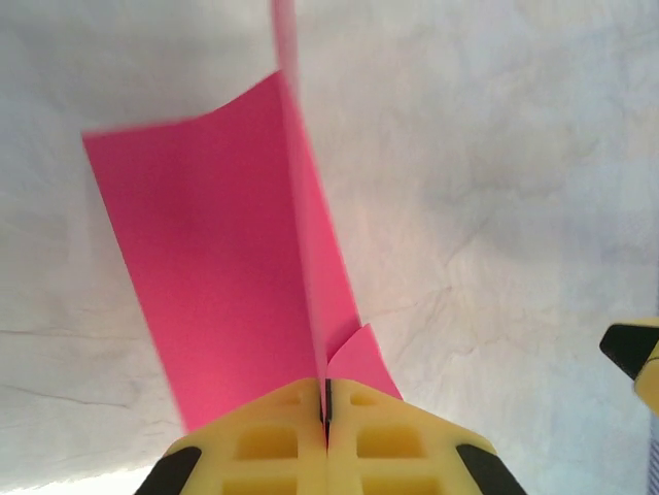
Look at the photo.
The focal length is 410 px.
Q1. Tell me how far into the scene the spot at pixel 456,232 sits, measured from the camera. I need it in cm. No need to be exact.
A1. 29 centimeters

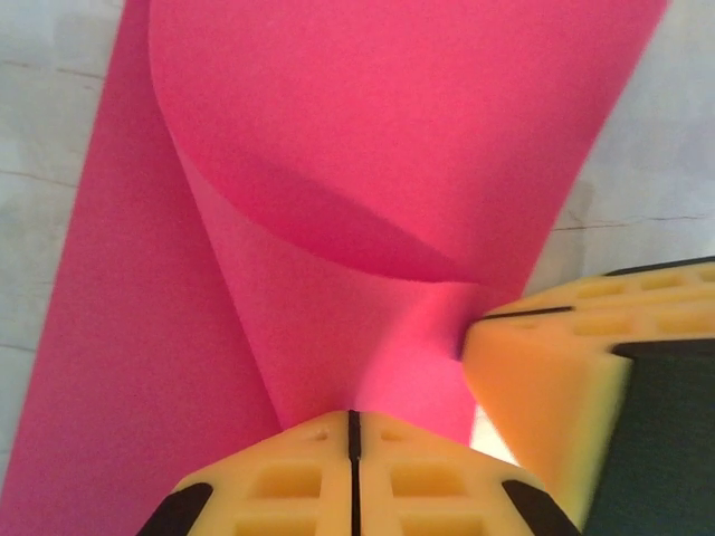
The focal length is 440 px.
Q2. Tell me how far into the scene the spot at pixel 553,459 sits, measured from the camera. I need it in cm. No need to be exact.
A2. 8 centimeters

